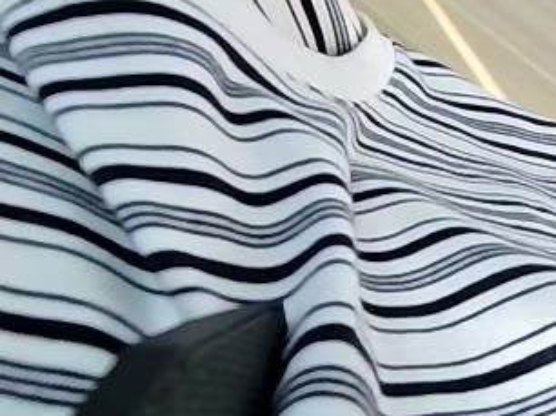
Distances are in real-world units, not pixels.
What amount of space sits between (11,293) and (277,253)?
0.05 meters

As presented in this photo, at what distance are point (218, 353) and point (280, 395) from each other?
2.3 cm

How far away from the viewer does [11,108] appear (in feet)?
0.50

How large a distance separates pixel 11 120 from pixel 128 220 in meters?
0.04

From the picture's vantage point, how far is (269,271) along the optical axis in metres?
0.12

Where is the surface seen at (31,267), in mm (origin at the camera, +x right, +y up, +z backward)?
(-49, -13, -124)

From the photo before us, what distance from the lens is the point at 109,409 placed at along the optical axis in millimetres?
67

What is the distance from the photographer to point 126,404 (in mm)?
67

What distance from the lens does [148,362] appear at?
7.3 centimetres

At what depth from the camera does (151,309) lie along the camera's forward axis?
0.12 m

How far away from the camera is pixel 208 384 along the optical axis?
76mm

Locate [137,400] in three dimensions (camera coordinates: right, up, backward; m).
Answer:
(-0.016, -0.023, -0.067)

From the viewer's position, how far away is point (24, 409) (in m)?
0.11

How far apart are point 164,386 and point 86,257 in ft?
0.21

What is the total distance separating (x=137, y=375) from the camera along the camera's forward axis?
0.235 feet

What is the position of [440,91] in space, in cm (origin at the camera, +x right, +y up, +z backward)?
(8.1, 5.8, -27.4)
